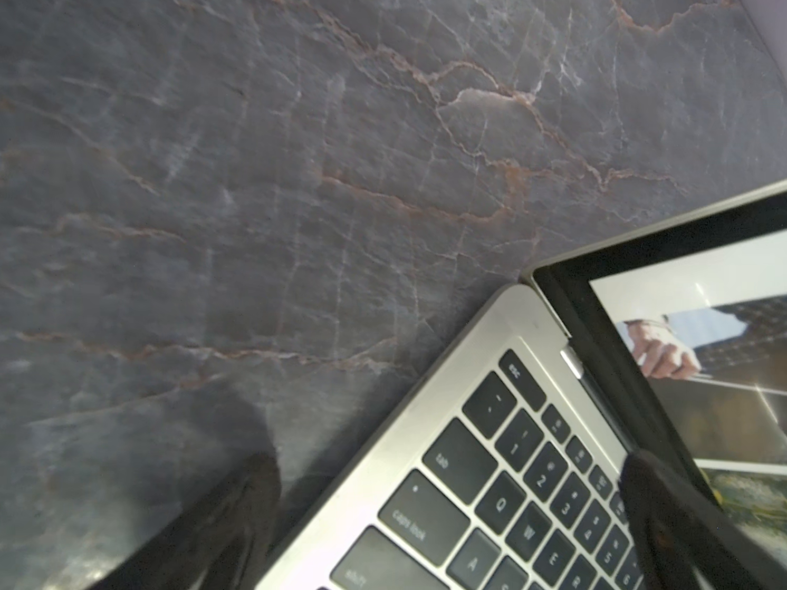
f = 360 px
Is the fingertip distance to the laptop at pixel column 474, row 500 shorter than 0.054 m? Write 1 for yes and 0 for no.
1
